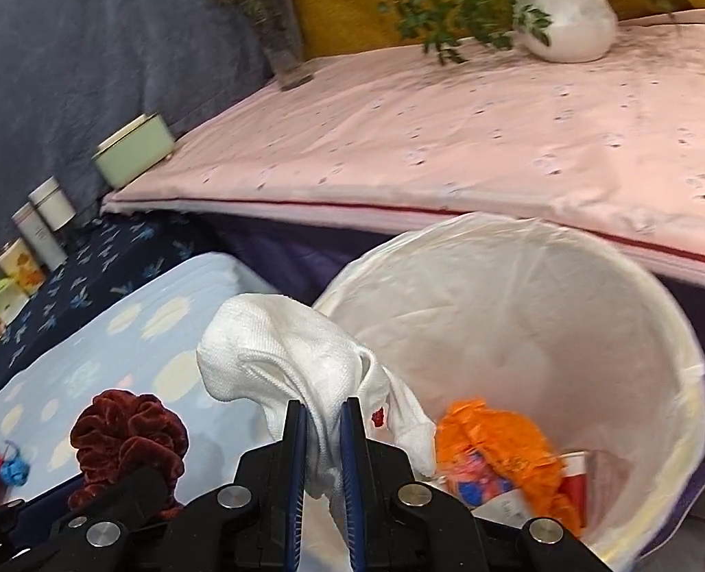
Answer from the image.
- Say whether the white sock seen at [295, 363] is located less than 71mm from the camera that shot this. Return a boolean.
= false
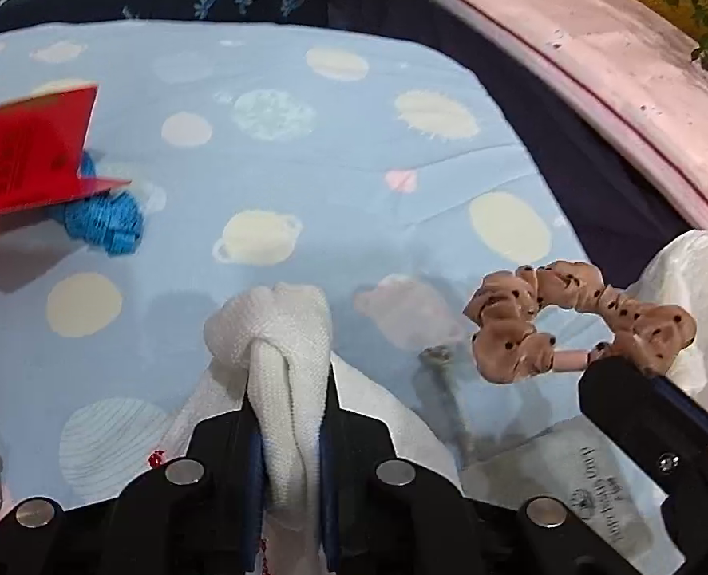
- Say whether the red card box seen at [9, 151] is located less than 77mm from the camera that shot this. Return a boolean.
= false
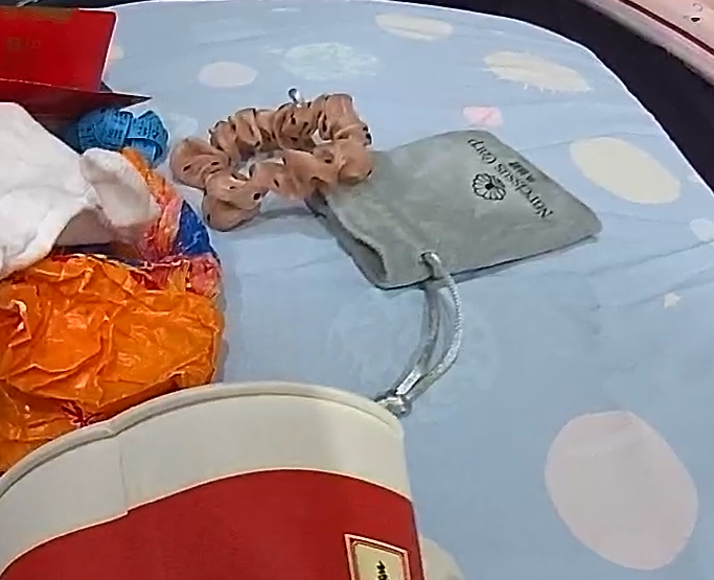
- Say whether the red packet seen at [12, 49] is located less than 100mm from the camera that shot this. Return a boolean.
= false
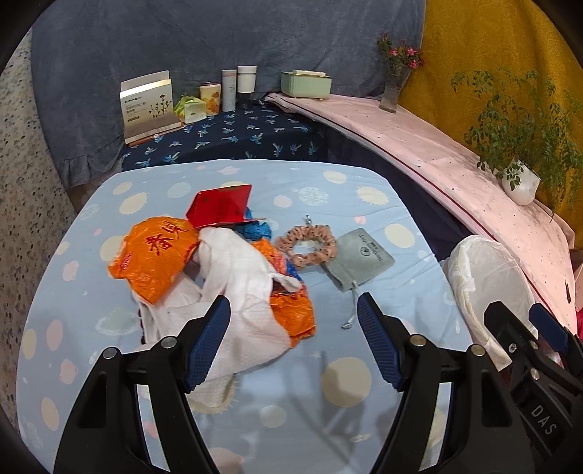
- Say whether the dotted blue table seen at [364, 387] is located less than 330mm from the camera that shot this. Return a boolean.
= true
